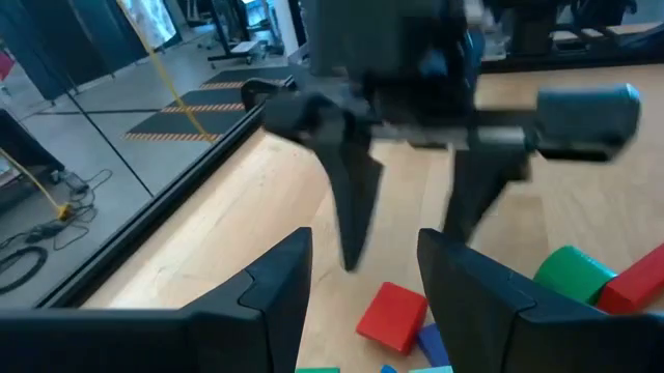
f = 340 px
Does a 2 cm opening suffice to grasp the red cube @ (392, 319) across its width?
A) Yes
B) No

B

